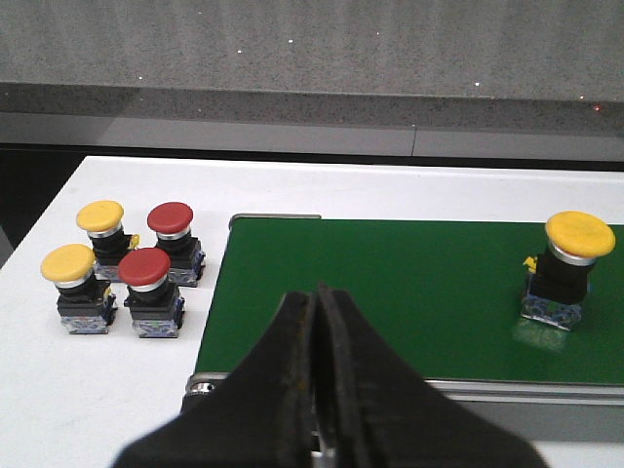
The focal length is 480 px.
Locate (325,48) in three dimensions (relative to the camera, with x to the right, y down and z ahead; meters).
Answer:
(0.016, -0.218, 0.639)

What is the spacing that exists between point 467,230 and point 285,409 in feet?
1.180

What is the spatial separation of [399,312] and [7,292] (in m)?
0.354

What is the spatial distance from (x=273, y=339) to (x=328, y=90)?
1.576ft

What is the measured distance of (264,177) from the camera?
22.62 inches

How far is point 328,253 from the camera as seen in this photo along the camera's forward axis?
0.382m

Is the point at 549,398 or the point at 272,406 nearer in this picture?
the point at 272,406

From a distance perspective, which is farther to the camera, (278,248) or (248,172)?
(248,172)

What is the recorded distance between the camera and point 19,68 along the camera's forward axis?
0.589 meters

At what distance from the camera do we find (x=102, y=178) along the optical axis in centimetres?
57.4

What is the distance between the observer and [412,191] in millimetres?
554

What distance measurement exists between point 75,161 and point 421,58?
46.9cm

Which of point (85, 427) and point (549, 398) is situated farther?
point (85, 427)

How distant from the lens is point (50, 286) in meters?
0.445

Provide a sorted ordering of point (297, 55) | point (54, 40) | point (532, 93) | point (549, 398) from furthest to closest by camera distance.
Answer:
point (54, 40)
point (297, 55)
point (532, 93)
point (549, 398)

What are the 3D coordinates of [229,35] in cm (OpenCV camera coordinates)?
(-11.7, -24.8, 67.5)

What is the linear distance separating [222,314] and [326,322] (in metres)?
0.246

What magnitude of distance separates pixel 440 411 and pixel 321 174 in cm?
52.1

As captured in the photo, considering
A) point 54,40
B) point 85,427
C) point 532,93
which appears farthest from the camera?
point 54,40

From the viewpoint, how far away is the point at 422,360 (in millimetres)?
306

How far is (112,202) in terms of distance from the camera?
1.382ft

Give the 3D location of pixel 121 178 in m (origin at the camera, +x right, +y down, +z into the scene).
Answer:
(-0.229, -0.040, 0.574)

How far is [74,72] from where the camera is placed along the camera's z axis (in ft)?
1.903
